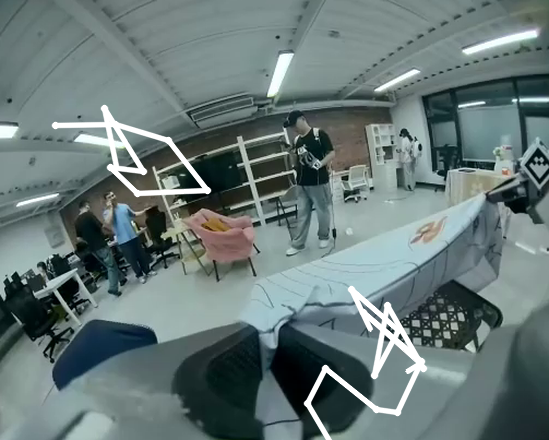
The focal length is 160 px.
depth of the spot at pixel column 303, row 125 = 167 centimeters
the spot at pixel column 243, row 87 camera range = 266 centimeters
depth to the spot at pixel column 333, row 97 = 378 centimeters
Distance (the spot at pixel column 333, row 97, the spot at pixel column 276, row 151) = 220 centimeters
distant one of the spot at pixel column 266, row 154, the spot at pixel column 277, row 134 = the spot at pixel column 266, row 154
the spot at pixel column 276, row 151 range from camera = 382 centimeters
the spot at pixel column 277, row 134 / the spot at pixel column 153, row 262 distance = 377 centimeters
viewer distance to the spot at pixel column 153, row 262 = 292 centimeters
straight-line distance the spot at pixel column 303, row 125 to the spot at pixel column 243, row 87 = 197 centimeters
